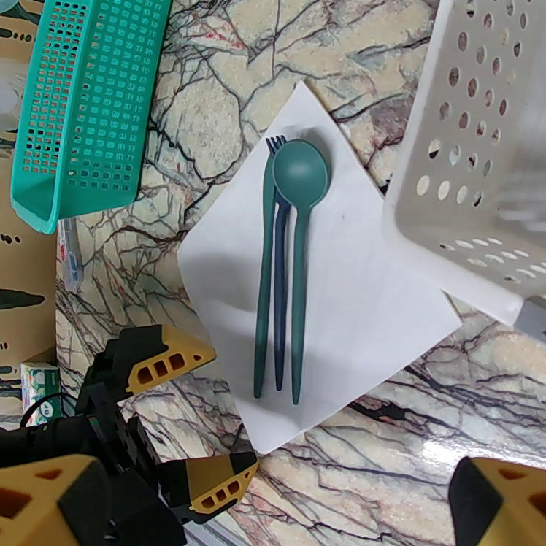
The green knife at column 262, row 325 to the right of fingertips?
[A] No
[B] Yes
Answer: [A] No
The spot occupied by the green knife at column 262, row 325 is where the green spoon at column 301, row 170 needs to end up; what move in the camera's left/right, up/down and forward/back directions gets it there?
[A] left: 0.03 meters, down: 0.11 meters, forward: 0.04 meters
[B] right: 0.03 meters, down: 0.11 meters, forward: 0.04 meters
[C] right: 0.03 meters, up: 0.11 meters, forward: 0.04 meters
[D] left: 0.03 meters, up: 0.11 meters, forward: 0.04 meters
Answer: [A] left: 0.03 meters, down: 0.11 meters, forward: 0.04 meters
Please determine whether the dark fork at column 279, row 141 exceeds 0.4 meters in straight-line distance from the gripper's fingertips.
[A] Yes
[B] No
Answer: [B] No
